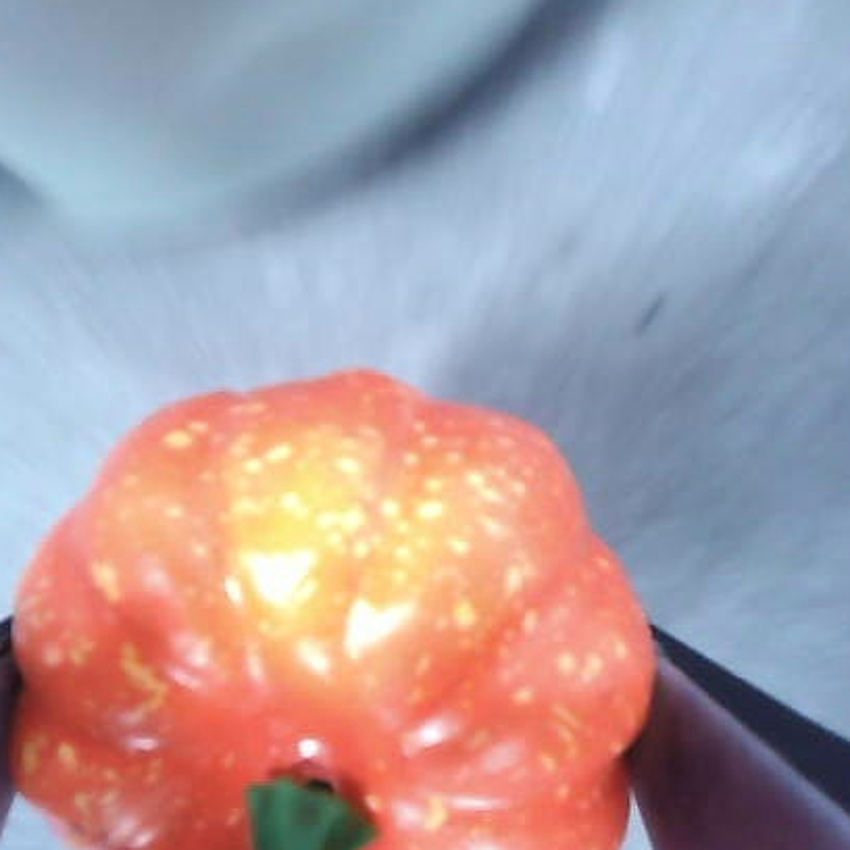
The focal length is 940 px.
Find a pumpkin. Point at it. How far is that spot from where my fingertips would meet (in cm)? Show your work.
Where the fingertips would meet: at (323, 636), depth ≈ 13.4 cm
Pumpkin: at (334, 648), depth ≈ 9.0 cm
Forward = object depth - fingertip depth = 9.0 - 13.4 = -4.4 cm
Right of the fingertips ≈ 0.1 cm
Down from the fingertips ≈ -0.7 cm
Distance = √(forward² + right² + down²) = √((-4.4)² + 0.1² + (-0.7)²) = 4.5 cm
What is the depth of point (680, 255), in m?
0.217
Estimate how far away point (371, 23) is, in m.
0.154
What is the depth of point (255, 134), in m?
0.169
